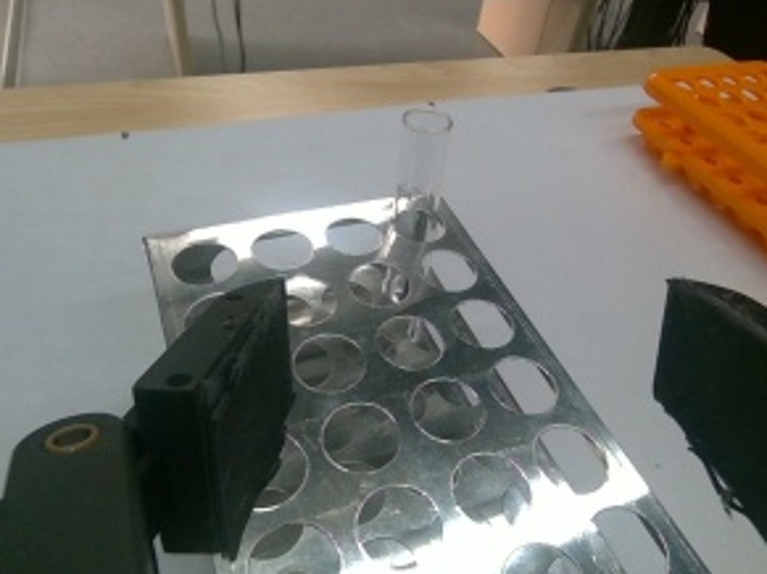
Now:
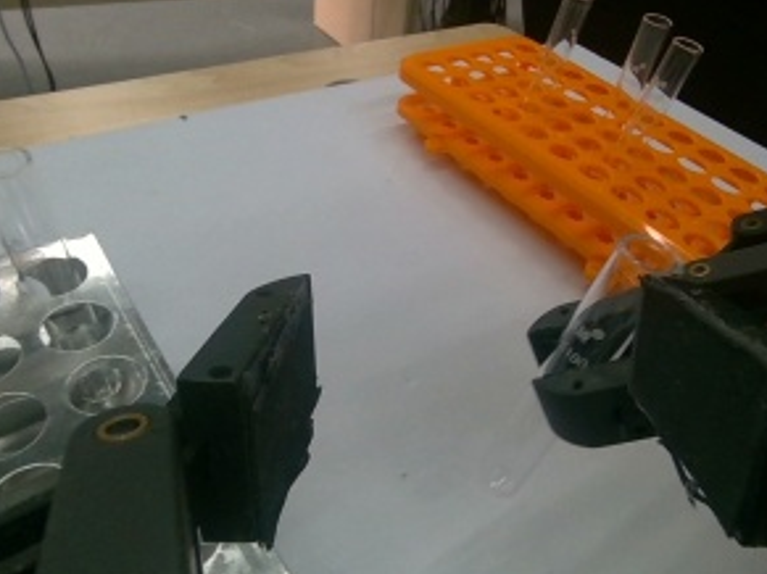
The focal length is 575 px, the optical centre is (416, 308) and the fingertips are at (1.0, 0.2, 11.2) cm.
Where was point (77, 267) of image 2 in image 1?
[435, 221]
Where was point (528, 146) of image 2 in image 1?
out of view
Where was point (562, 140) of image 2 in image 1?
out of view
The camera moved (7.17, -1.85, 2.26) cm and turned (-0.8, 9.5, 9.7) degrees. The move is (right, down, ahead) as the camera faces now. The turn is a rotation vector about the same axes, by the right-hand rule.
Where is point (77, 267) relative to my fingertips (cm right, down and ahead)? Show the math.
In image 1: (435, 221)
Lens distortion: small
Corrected for the turn = (435, 221) rotated by (0.8, -9.5, -9.7) degrees = (324, 218)
Parallax in x = 324 - 77 = 247 px
Pixels from centre = 324 - 416 = -92 px
Depth = (focal length × move right - pixels from centre × move ahead) / parallax = (575 × 7.17 - (-92) × 2.26) / 247 = (4122.75 - (-207.92)) / 247 = 4330.67 / 247 = 17.5 cm
Right of the camera = (x - centre x) × depth / focal length = (77 - 416) × 17.5 / 575 = -10.3 cm
Down from the camera = (y - centre y) × depth / focal length = (267 - 308) × 17.5 / 575 = -1.2 cm
Offset = (right, down, depth) - fingertips = (-10.3, -1.2, 17.5) - (1.0, 0.2, 11.2) = (-11.3, -1.4, 6.3) cm
Would the fingertips close on that exact spot? no
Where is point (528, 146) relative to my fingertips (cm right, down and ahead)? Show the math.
In image 1: out of view, so can't triangulate
Depth ≈ 31.8 cm
Right of the camera = (x - centre x) × depth / focal length = (528 - 416) × 31.8 / 575 = 6.2 cm
Down from the camera = (y - centre y) × depth / focal length = (146 - 308) × 31.8 / 575 = -9.0 cm
Offset = (right, down, depth) - fingertips = (6.2, -9.0, 31.8) - (1.0, 0.2, 11.2) = (5.2, -9.2, 20.6) cm
Would the fingertips close on that exact spot? no
